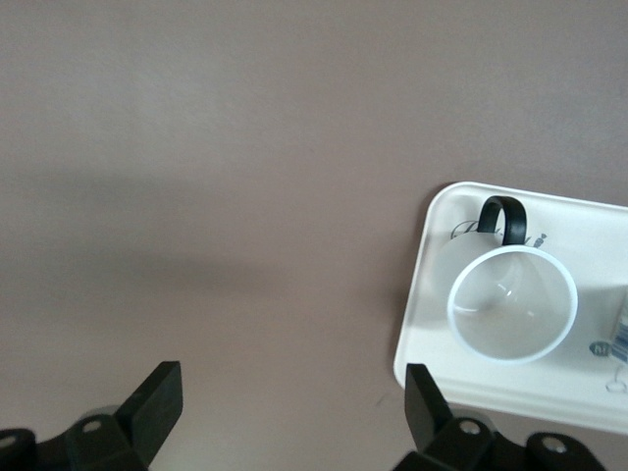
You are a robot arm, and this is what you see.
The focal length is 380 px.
do i go right to grab the tray at 420,294? Answer yes or no.
Answer: yes
Which way is the cup at 512,306 from the gripper, left or right?
Answer: right
